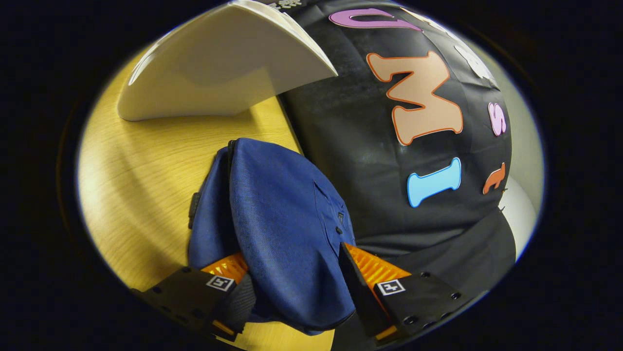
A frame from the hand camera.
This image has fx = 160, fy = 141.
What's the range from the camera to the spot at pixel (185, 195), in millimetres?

124 mm

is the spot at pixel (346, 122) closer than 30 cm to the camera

no

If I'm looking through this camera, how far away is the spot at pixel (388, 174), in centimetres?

51.7 cm

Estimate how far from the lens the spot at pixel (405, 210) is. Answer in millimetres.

568 mm

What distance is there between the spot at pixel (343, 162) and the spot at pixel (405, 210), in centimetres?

36.1 cm

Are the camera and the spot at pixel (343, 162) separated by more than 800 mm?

no

